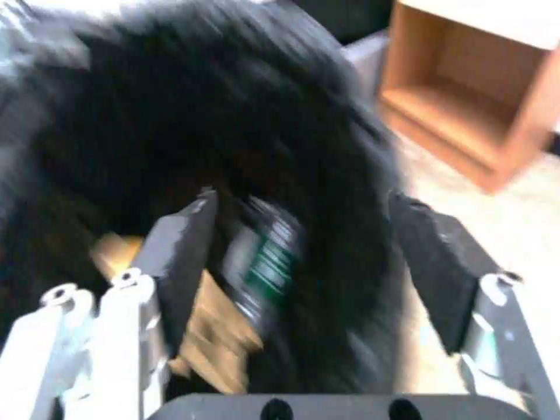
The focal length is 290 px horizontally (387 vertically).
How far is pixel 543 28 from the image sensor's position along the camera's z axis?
564mm

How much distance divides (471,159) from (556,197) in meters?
0.222

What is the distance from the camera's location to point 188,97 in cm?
22.3

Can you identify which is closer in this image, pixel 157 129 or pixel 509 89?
pixel 157 129

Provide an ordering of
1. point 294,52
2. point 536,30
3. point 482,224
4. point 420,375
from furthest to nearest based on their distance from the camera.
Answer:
1. point 482,224
2. point 536,30
3. point 420,375
4. point 294,52

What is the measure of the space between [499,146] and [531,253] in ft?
0.786

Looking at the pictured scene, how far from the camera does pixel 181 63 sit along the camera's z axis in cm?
20.6

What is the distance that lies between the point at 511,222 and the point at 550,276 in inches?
4.94

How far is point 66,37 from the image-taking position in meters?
0.176

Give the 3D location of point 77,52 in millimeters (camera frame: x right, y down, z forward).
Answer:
(-129, -76, 179)

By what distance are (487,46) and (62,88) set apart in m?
1.150

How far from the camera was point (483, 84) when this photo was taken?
0.958 metres

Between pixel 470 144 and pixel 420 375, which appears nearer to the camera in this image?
pixel 420 375

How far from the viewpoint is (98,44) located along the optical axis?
7.25 inches

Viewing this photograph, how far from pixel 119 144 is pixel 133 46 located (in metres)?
0.061

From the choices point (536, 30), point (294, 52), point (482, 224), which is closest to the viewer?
point (294, 52)

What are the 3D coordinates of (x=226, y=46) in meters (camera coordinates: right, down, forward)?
(-0.038, -0.087, 0.199)

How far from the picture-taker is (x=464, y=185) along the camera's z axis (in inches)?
29.96

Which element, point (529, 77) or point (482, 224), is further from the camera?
point (529, 77)

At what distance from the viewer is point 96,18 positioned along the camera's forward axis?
0.587 ft

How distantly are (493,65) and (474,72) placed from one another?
5.9cm

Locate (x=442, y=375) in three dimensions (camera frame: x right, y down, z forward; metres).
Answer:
(0.268, 0.204, 0.464)

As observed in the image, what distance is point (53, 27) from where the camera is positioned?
0.174 metres
